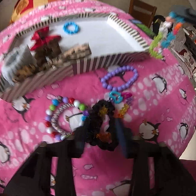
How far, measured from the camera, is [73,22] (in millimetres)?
217

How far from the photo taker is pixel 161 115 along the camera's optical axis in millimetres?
156

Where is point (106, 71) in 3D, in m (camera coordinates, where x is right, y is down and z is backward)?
(0.017, -0.052, -0.172)

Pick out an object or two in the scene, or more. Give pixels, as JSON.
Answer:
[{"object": "black bracelet", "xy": [100, 123]}]

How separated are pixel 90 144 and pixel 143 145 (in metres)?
0.078

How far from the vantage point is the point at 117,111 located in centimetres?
14.8

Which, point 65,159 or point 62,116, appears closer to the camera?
point 65,159

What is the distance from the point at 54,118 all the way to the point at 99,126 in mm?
68

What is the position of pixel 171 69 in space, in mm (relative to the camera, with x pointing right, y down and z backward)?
(238, -96, -223)

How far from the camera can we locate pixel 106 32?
227mm

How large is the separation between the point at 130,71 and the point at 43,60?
0.173 m

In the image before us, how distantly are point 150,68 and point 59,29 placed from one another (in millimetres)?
283

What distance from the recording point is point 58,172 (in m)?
0.042

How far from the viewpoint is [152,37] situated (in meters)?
0.276

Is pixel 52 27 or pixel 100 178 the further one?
pixel 52 27

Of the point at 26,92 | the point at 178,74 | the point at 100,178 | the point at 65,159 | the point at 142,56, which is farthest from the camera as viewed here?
the point at 178,74

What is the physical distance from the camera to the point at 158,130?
143 mm

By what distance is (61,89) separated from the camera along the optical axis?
5.78 inches
